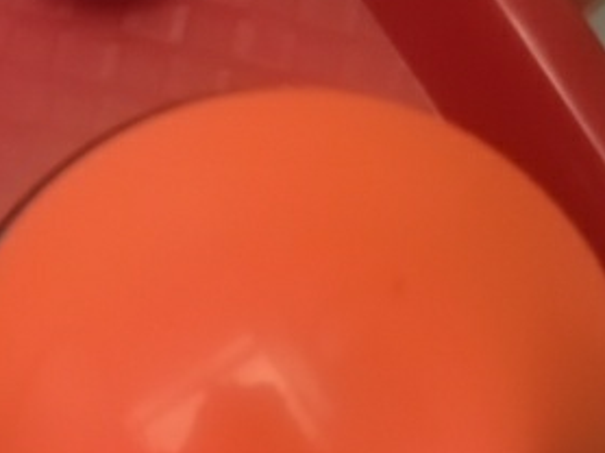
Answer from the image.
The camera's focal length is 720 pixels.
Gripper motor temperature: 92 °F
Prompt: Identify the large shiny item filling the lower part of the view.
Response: It is a smooth, glossy orange object with a rounded top, though exactly what it is isn't clear.

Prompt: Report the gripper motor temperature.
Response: The gripper motor temperature is 92 °F.

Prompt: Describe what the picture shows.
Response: A blurry close-up shows a glossy, rounded orange object in front of a red textured surface with a raised red edge at the upper right.

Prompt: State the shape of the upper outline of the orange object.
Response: A rounded arc

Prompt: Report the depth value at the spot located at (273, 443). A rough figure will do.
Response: 6 cm.

